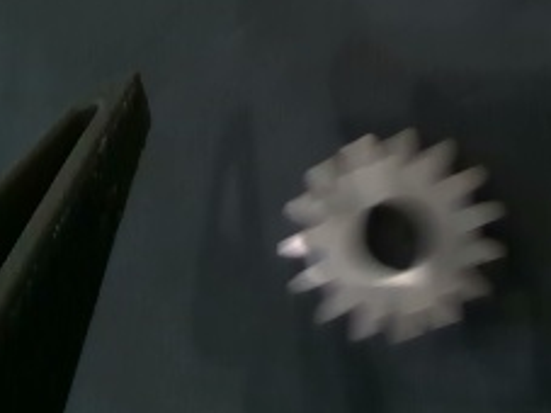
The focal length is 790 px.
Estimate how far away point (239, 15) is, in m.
0.183
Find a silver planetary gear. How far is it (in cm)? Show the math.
Location: (384, 178)
Endpoints: (358, 142), (425, 329)
Size in pixels = √((425 − 358)² + (329 − 142)²) = 199 px
Real size ≈ 4.1 cm
Distance = focal length × real size ÷ size in pixels = 790 × 4.1 ÷ 199 = 16.3 cm
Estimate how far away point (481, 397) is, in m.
0.183
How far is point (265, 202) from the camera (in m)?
0.184
